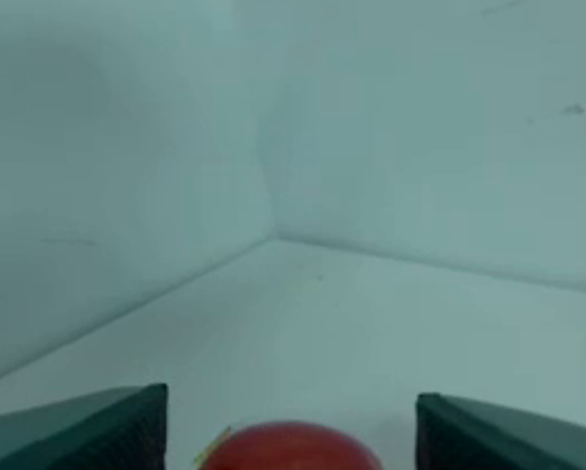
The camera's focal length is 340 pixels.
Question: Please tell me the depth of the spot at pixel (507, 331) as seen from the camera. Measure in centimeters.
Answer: 24.2

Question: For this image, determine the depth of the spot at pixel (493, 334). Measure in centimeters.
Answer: 24.5

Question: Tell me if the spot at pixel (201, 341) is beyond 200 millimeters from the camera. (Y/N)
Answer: Y

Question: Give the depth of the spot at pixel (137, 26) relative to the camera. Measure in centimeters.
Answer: 39.1

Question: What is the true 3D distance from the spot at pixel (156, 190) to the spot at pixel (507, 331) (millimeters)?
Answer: 426

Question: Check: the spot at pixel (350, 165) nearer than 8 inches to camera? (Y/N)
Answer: N

